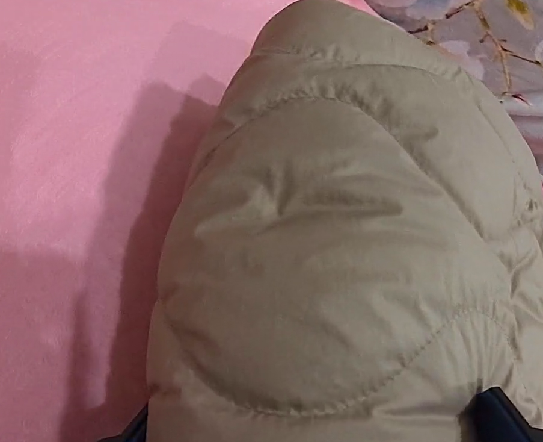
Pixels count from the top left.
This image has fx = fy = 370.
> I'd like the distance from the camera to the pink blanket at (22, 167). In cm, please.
It's roughly 13.3 cm from the lens.
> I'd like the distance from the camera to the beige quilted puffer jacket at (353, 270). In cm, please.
I'd say 8.7 cm.
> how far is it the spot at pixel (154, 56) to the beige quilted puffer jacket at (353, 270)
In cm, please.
About 20.3 cm apart.
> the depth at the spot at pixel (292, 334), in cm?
I'd estimate 8.1 cm.
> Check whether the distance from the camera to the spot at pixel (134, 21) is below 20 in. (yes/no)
yes
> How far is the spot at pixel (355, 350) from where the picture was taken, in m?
About 0.079 m.
